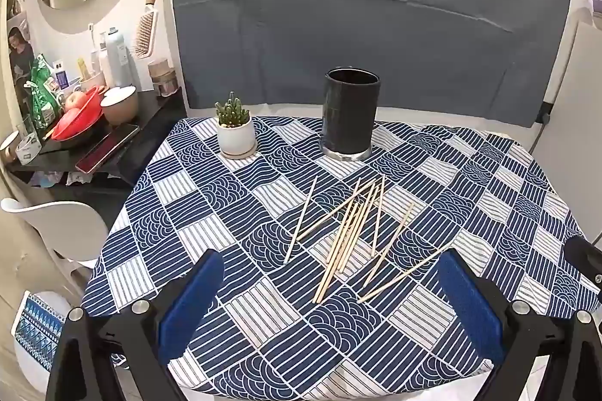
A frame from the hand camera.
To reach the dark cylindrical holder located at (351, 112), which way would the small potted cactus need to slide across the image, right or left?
right
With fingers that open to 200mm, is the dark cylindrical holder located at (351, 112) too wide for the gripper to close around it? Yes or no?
no
